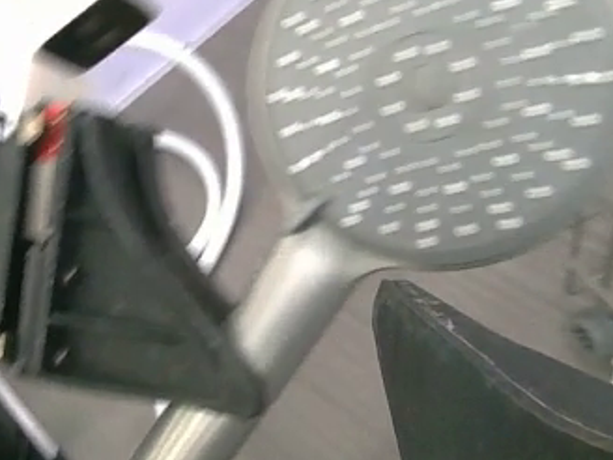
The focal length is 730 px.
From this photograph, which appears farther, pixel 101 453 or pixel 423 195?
pixel 101 453

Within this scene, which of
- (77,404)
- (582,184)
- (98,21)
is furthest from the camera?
(77,404)

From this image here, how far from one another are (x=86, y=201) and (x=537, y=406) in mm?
196

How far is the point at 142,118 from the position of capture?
2.491 ft

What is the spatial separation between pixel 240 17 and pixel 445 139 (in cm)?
65.2

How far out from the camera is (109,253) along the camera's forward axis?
25.4cm

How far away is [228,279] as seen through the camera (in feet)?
2.00

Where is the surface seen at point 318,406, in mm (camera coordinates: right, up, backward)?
(7, -125, -528)

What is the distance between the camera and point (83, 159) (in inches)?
9.85

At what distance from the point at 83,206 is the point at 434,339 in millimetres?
166

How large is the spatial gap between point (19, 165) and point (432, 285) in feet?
1.27

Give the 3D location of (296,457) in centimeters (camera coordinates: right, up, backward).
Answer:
(-0.8, -15.5, -50.8)

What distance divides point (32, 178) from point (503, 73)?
0.525 feet

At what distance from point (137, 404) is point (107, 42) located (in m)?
0.35

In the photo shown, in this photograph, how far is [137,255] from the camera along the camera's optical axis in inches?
9.89

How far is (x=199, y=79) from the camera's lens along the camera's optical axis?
75.2 centimetres

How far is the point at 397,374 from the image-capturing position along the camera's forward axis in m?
0.14

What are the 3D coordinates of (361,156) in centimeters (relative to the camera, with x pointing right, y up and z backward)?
(1.7, 2.3, -23.6)

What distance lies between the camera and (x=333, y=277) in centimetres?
25.6

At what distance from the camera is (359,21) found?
0.752ft

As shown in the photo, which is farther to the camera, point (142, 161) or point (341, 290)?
point (142, 161)

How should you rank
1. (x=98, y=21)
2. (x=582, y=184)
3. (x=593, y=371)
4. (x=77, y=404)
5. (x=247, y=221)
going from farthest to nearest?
1. (x=247, y=221)
2. (x=77, y=404)
3. (x=593, y=371)
4. (x=98, y=21)
5. (x=582, y=184)

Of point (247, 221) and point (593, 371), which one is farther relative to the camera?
point (247, 221)
